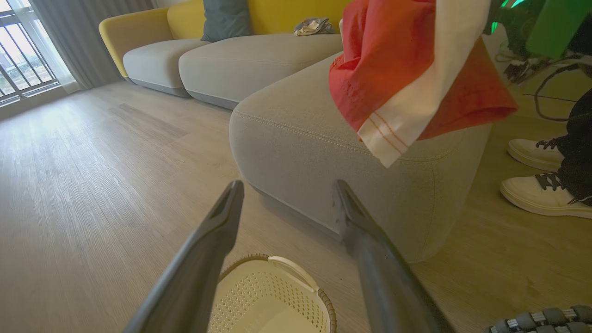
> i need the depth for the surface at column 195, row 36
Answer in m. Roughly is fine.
It's roughly 2.09 m from the lens.
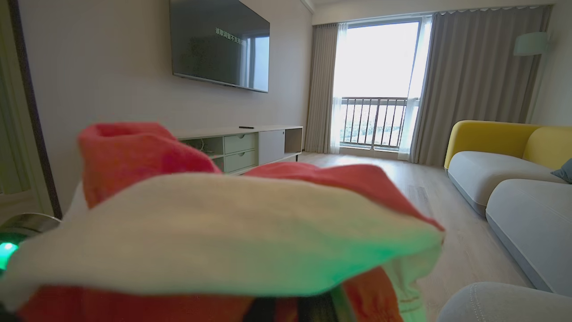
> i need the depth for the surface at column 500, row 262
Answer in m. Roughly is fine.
It's roughly 1.00 m from the lens.
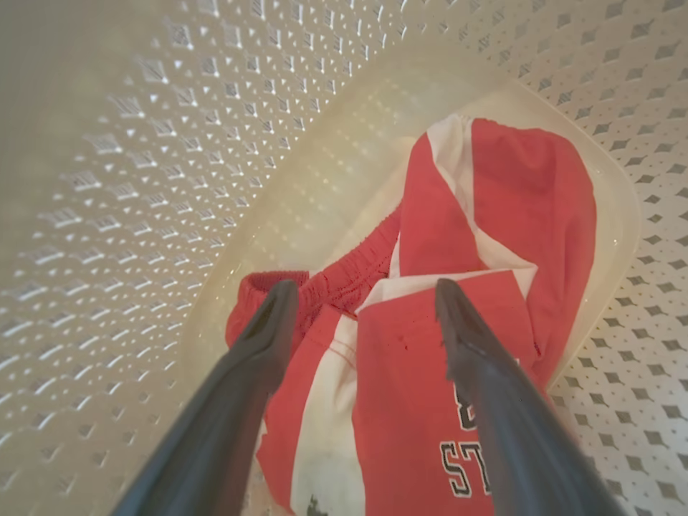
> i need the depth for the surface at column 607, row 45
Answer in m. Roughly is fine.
It's roughly 0.11 m from the lens.
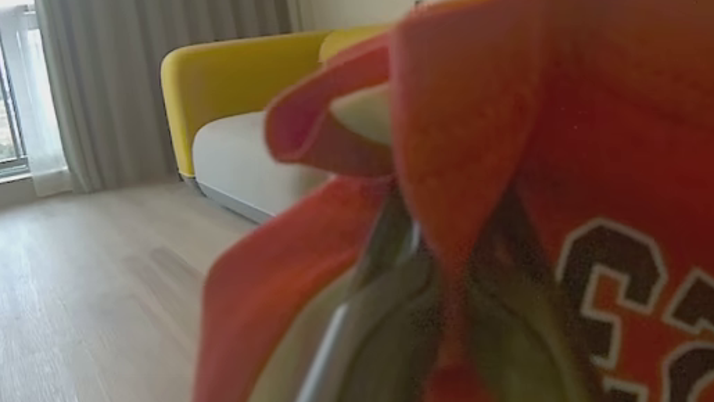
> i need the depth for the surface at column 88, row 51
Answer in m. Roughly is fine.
It's roughly 3.31 m from the lens.
